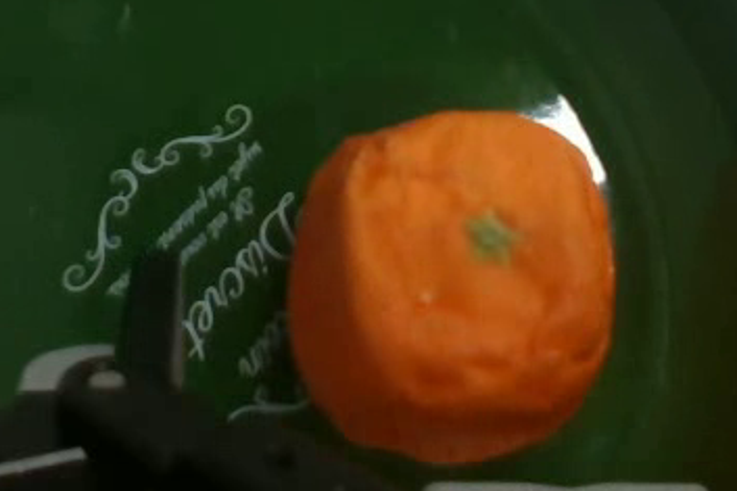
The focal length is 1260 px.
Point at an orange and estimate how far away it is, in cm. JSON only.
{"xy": [458, 281], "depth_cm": 21.7}
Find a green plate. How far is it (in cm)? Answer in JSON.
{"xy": [1, 40], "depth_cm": 26.9}
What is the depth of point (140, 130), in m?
0.265
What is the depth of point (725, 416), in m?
0.242
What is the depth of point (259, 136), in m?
0.265
